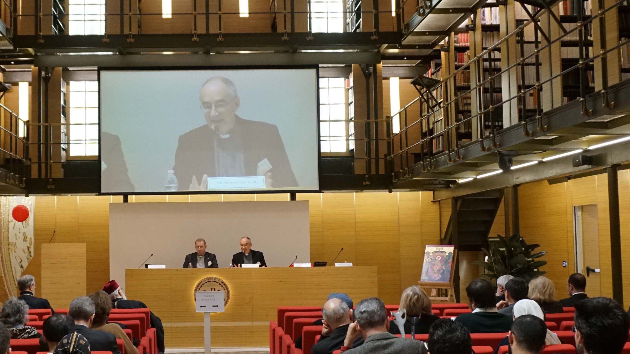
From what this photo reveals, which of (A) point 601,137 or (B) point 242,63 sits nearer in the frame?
(A) point 601,137

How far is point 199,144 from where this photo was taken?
500 inches

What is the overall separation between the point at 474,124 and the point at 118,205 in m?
5.83

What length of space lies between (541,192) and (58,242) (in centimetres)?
892

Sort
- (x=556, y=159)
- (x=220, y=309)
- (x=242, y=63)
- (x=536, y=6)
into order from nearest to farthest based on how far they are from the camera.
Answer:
(x=220, y=309) → (x=536, y=6) → (x=556, y=159) → (x=242, y=63)

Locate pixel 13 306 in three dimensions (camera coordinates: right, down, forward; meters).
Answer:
(-1.92, 0.82, 4.64)

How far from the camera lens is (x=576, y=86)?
10.0 m

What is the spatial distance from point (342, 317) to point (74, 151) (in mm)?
11751

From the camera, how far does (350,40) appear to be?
13308 millimetres

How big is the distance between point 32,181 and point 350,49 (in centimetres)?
613

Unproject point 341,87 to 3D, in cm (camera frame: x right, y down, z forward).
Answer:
(53, -189, 1631)

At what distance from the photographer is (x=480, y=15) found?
12.3 m

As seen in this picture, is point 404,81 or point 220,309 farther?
point 404,81

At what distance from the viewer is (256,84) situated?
503 inches

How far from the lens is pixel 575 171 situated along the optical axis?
10.5 m

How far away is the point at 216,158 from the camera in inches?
499

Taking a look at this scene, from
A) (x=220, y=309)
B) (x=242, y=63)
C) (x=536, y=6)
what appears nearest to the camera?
(x=220, y=309)

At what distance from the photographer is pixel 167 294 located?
1024 centimetres

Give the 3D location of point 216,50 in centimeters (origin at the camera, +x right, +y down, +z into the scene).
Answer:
(-172, -219, 1314)

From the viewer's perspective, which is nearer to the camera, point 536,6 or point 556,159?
point 536,6

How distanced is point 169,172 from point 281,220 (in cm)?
204

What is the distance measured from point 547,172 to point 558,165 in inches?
11.6

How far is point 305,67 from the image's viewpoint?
12878mm
